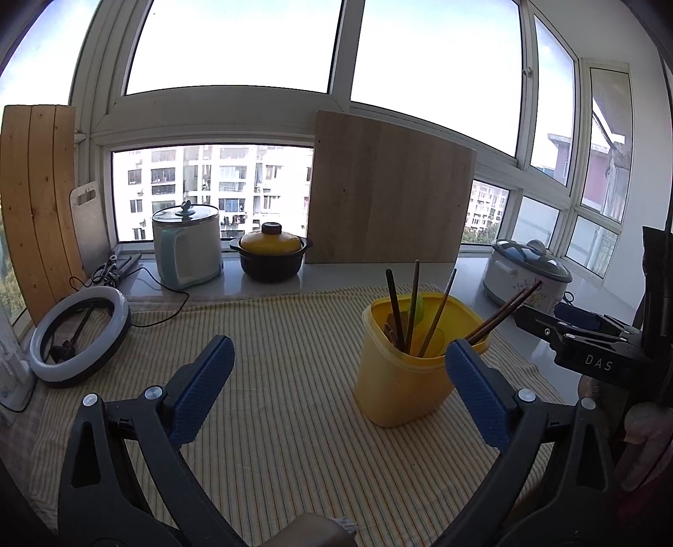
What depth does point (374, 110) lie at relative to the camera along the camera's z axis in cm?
66.8

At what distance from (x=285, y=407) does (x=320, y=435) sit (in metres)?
0.06

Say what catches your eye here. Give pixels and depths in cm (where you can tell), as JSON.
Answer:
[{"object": "white-green cooker", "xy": [187, 248], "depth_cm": 46.8}, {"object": "ring light", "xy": [80, 336]}, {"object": "yellow plastic container", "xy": [400, 378], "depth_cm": 23.1}, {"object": "leaning wooden board", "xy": [387, 189], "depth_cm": 70.0}, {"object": "yellow-lidded dark pot", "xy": [271, 252], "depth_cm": 55.2}, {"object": "striped cloth", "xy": [274, 336], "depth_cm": 41.8}]

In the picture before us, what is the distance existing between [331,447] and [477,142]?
1.06m

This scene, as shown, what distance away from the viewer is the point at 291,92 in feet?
1.79

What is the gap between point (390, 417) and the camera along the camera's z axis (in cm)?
26.8

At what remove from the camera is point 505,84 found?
2.495ft

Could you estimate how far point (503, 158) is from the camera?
2.937 ft

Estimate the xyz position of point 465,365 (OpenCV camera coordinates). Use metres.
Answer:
(0.049, 0.038, 0.085)

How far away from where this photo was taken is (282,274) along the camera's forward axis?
23.21 inches

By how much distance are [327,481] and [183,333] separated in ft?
1.06

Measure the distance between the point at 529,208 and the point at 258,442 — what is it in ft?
5.05

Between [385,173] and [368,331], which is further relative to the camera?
[385,173]

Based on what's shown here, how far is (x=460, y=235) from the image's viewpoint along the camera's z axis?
0.85 meters

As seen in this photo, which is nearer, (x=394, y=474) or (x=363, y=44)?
(x=394, y=474)

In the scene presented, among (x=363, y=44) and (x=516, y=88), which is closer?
(x=363, y=44)

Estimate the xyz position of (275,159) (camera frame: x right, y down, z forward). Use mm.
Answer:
(-171, -298, 670)

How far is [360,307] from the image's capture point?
1.752 feet
